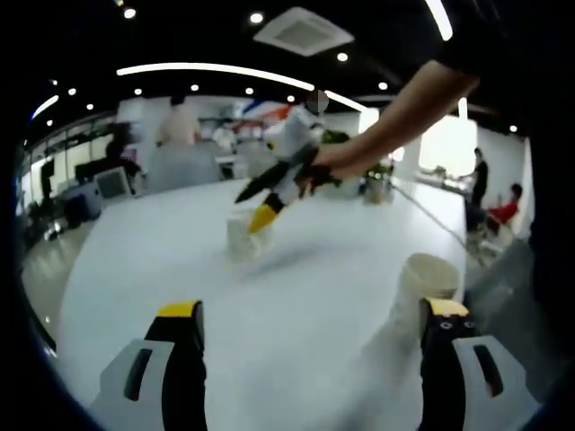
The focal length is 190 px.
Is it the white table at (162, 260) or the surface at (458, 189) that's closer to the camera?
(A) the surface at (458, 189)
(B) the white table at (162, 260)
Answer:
(B) the white table at (162, 260)
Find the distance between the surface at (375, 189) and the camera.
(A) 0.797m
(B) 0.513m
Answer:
(A) 0.797m
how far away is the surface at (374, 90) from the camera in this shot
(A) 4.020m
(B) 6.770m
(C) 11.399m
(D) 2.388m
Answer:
(A) 4.020m
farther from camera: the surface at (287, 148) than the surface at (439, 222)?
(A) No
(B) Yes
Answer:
(A) No
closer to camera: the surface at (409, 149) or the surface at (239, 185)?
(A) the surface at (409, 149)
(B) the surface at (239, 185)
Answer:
(B) the surface at (239, 185)
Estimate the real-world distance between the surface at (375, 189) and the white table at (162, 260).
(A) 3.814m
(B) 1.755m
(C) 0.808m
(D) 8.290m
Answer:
(C) 0.808m
